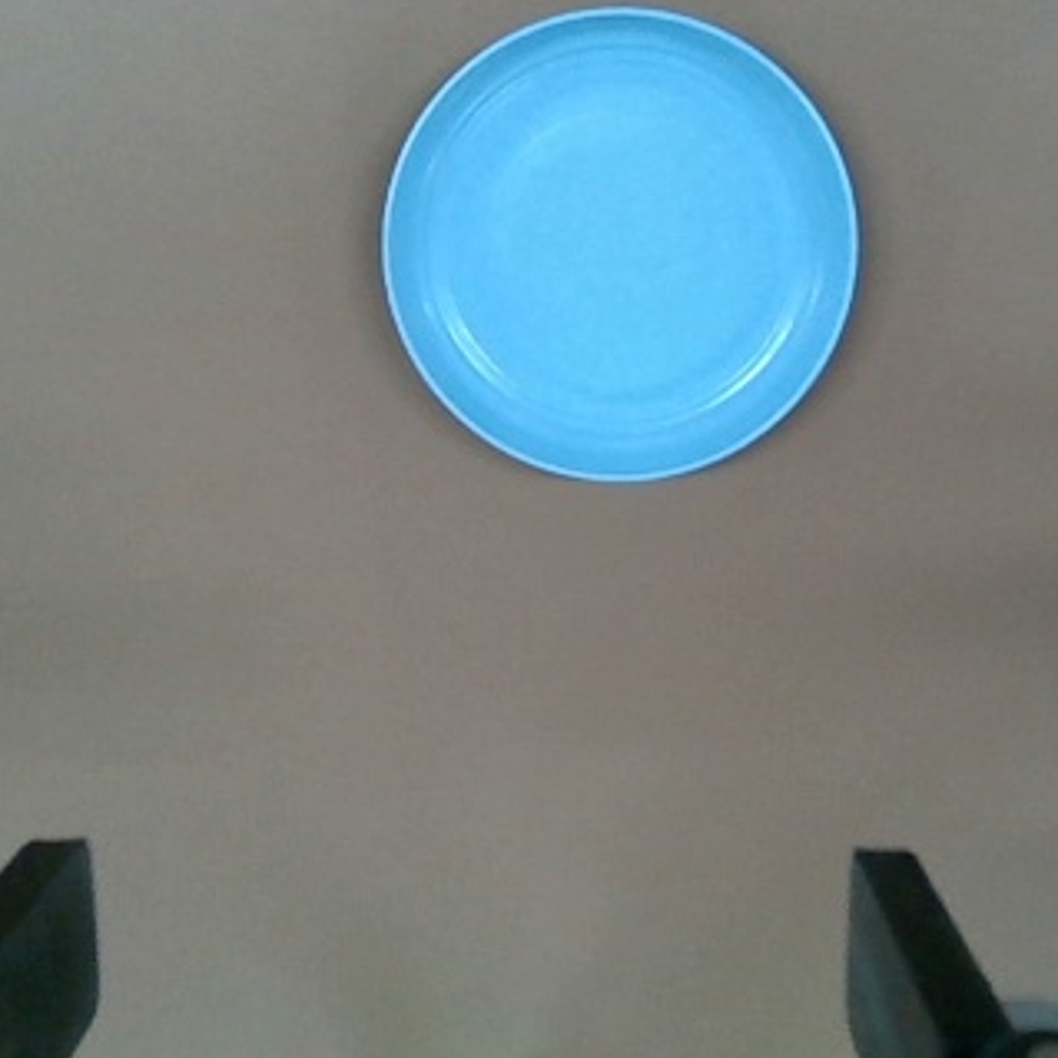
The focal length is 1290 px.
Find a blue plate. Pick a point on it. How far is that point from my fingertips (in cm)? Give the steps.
Where the fingertips would meet: at (484, 880), depth ≈ 16.4 cm
Blue plate: at (621, 200), depth ≈ 55.2 cm
Ahead = object depth - fingertip depth = 55.2 - 16.4 = 38.8 cm
Right of the fingertips ≈ 3.4 cm
Down from the fingertips ≈ -15.1 cm
Total distance = sqrt(ahead^2 + right^2 + down^2) = sqrt(38.8^2 + 3.4^2 + (-15.1)^2) = 41.8 cm
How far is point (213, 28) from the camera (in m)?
0.550
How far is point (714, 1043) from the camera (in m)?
0.662
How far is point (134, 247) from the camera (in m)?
0.575
